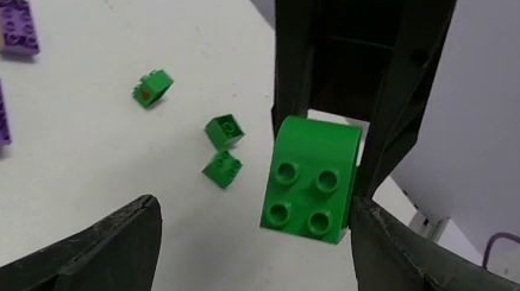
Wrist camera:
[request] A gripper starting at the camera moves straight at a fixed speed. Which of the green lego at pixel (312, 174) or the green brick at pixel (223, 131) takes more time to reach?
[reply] the green brick
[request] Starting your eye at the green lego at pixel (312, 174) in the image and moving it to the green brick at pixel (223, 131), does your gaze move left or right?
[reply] left
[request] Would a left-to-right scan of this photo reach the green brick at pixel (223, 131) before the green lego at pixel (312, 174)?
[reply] yes
